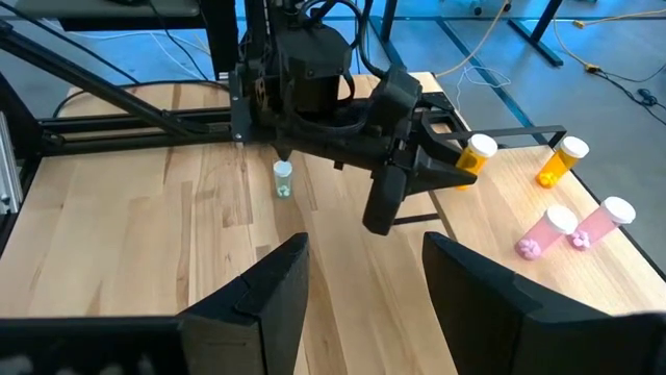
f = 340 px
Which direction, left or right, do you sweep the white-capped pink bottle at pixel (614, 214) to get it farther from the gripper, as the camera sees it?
Right
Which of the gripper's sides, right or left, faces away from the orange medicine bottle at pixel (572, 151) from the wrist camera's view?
Left
